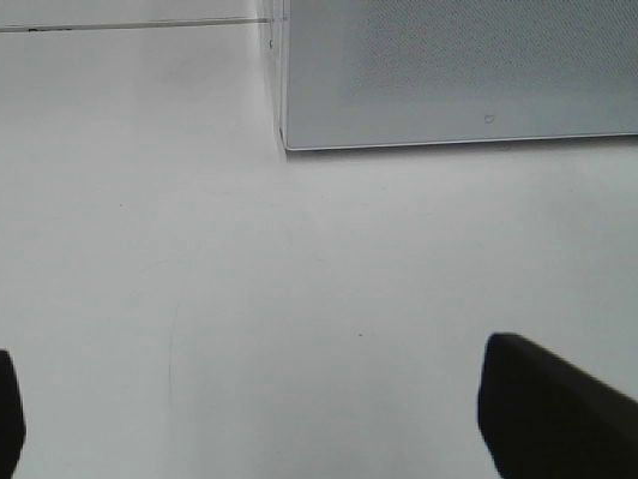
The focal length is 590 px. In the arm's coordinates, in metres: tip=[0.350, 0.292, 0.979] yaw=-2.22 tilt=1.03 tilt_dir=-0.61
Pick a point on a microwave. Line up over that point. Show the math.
Microwave: at (369, 72)
Spot straight below the gripper: below the picture
Offset right in the picture ~ 0.087 m
Offset up in the picture ~ 0.361 m
Picture right, in the arm's axes = (cos(yaw), sin(yaw)) = (cos(-2.22), sin(-2.22)) = (-0.605, -0.797)
Picture up, in the arm's axes = (-sin(yaw), cos(yaw)) = (0.797, -0.605)
Move = offset right * picture right + offset up * picture up = 0.087 * (-0.605, -0.797) + 0.361 * (0.797, -0.605) = (0.235, -0.288) m
New position = tip + move = (0.350, 0.292) + (0.235, -0.288) = (0.585, 0.004) m
Length of the move = sqrt(0.235**2 + (-0.288)**2) = 0.372 m
Lined up to begin with (within 0.02 m)? 0.372 >= 0.02, so no
